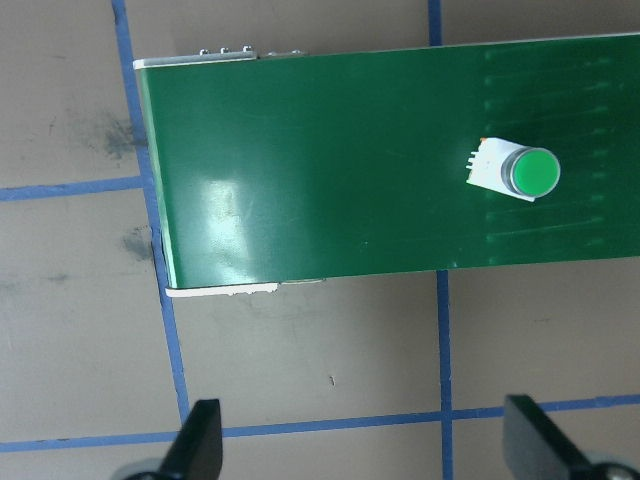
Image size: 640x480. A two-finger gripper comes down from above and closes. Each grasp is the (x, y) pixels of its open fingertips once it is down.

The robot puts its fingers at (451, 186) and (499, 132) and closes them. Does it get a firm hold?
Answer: No

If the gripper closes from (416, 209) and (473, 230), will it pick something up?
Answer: No

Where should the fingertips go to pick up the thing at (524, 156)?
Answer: [[503, 213], [516, 127]]

